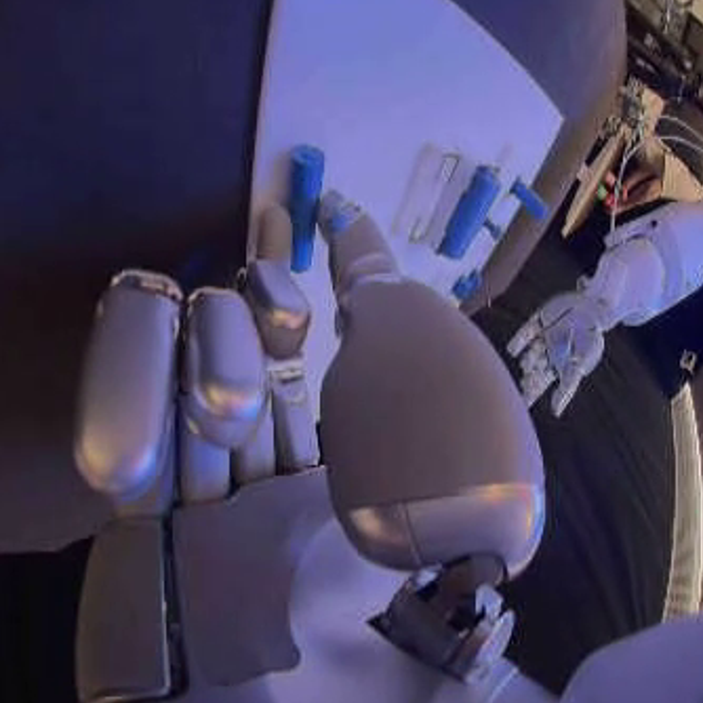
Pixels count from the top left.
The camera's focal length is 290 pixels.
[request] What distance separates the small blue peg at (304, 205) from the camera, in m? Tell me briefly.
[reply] The small blue peg at (304, 205) lies at roughly 0.110 m from the camera.
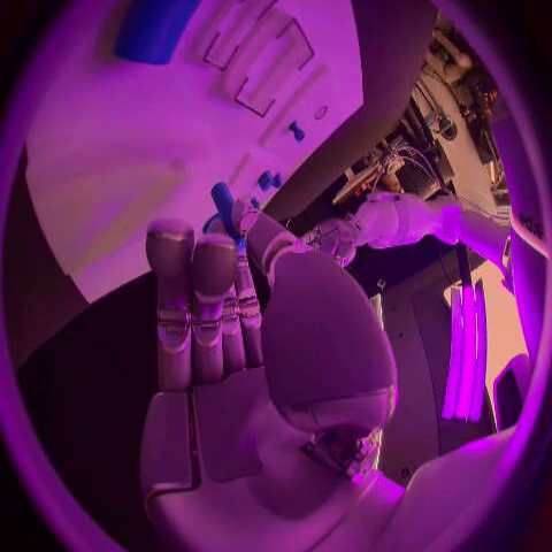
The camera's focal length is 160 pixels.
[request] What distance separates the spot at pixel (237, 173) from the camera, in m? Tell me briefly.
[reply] The spot at pixel (237, 173) lies at roughly 0.193 m from the camera.
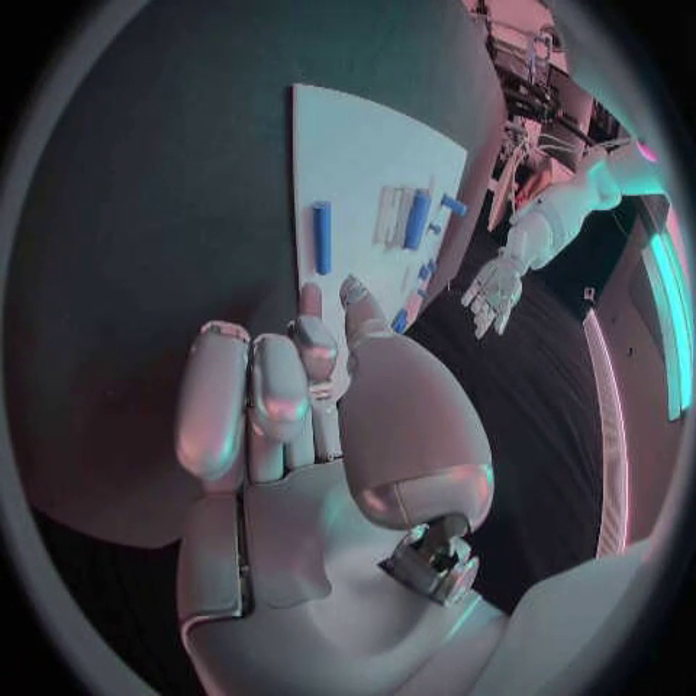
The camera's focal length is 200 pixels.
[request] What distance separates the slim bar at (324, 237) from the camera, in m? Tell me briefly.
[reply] The slim bar at (324, 237) lies at roughly 0.144 m from the camera.
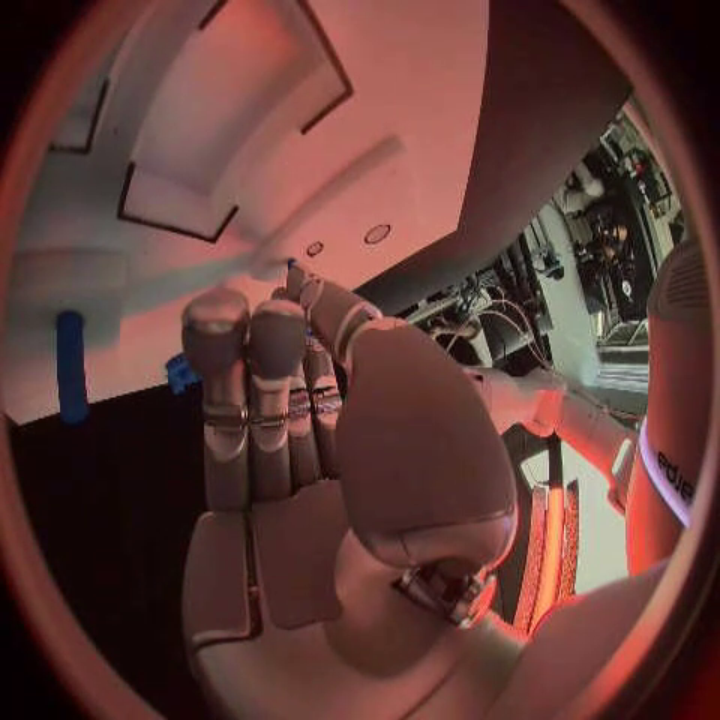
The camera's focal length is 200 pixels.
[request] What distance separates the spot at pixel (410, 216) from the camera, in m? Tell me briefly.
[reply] The spot at pixel (410, 216) lies at roughly 0.150 m from the camera.
